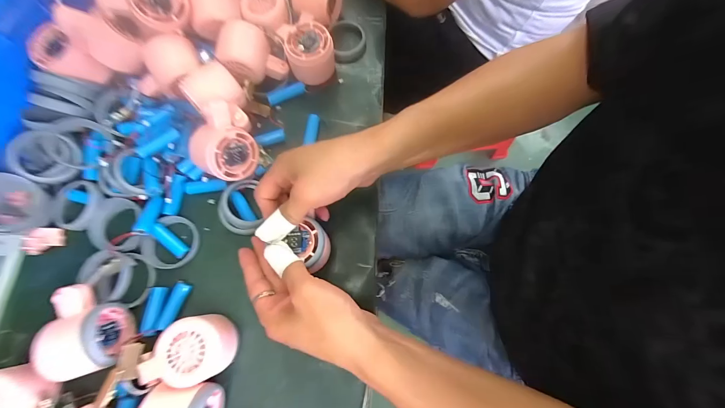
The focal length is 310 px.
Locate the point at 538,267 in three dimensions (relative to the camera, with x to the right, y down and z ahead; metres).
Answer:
(0.208, 0.075, 0.368)

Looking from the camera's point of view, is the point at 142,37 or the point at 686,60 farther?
the point at 142,37

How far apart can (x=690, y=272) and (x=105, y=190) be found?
542 millimetres

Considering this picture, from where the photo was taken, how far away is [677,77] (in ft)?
0.744

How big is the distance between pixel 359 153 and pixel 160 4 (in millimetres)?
284

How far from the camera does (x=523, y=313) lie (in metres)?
0.373

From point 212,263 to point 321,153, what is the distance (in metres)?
0.189

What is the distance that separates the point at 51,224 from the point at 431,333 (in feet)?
1.645

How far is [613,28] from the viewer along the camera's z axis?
0.255 metres

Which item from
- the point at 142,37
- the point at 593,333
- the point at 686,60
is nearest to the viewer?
the point at 686,60

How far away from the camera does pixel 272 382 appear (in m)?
0.323

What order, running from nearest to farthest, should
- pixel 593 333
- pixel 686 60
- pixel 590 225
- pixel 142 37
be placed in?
pixel 686 60 → pixel 593 333 → pixel 590 225 → pixel 142 37

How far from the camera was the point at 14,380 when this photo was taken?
0.283 metres

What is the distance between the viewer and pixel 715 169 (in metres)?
0.206

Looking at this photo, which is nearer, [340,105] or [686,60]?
[686,60]

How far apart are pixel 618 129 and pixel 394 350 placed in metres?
0.276

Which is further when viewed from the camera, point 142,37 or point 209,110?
point 142,37

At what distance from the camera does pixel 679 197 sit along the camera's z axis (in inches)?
9.05

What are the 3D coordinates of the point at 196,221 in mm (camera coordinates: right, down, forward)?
(-194, 21, 364)

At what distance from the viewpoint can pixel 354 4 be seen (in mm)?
485

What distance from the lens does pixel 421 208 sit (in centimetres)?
46.3

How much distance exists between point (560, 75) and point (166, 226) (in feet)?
1.465

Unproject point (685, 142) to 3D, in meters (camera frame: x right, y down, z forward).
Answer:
(0.236, -0.045, 0.227)
